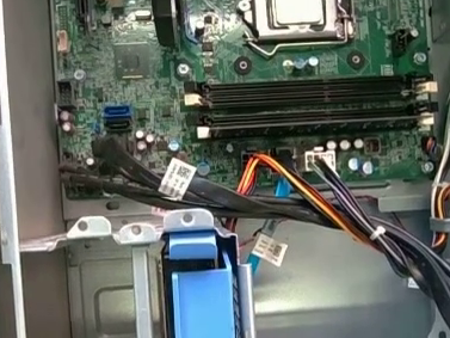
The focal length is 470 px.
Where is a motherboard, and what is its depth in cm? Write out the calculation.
Pixel: (217, 42)
Edge pixels: (55, 53), (427, 53)
Size in the image = 427 - 55 = 372 px
Physical size ≈ 24.4 cm
Distance = focal length × physical size / size in the image = 470 × 24.4 / 372 = 30.8 cm
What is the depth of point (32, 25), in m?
0.26
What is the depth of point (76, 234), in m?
0.16
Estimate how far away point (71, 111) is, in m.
0.30
